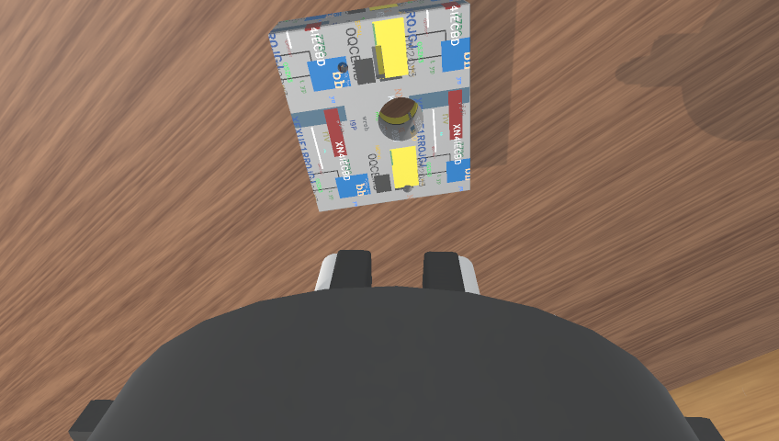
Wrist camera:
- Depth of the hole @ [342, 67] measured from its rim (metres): 0.010
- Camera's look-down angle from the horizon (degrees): 53
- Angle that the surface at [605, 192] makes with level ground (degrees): 0
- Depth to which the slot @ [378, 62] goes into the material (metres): 0.007
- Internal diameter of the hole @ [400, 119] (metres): 0.024
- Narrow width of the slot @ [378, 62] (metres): 0.005
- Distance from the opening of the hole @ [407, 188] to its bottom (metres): 0.007
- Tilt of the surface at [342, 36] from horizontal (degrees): 0
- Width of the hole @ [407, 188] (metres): 0.005
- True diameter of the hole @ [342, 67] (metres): 0.005
